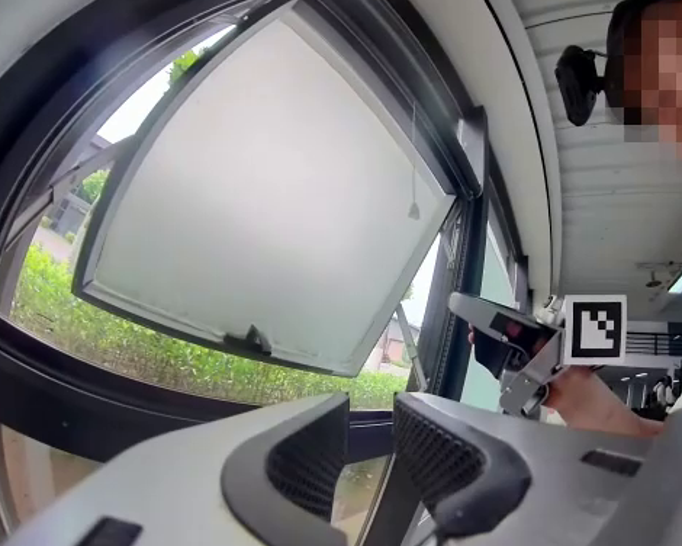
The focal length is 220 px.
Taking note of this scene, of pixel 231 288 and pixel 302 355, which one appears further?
pixel 302 355

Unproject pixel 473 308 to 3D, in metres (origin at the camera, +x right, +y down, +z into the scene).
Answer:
(0.148, 0.039, 0.215)

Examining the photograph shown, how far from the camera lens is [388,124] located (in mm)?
577

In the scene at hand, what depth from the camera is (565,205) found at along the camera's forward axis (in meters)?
1.36

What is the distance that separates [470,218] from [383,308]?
447 millimetres

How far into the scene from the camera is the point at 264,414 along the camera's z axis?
0.264 feet

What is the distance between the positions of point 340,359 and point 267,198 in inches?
21.64

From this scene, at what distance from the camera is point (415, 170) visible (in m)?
0.68

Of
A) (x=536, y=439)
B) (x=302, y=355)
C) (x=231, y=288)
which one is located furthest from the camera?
(x=302, y=355)

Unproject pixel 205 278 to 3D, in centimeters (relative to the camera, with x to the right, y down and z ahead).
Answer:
(-30.5, 0.8, 46.1)

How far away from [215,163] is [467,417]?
0.55 m

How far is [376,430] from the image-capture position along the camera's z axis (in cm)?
34.6

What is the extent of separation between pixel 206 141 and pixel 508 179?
1.79 meters

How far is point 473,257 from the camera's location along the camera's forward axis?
626 mm

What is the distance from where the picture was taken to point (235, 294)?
1.654 feet

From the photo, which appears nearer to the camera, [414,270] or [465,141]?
[414,270]

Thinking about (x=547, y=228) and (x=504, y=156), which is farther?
(x=547, y=228)

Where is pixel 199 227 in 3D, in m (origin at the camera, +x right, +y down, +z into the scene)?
(-0.302, -0.099, 0.433)

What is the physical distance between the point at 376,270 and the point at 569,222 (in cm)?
231.9

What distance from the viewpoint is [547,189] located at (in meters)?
1.22

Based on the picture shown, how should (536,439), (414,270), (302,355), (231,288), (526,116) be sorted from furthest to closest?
(526,116), (414,270), (302,355), (231,288), (536,439)

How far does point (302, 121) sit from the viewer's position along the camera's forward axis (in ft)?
1.56

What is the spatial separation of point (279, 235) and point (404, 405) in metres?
0.49
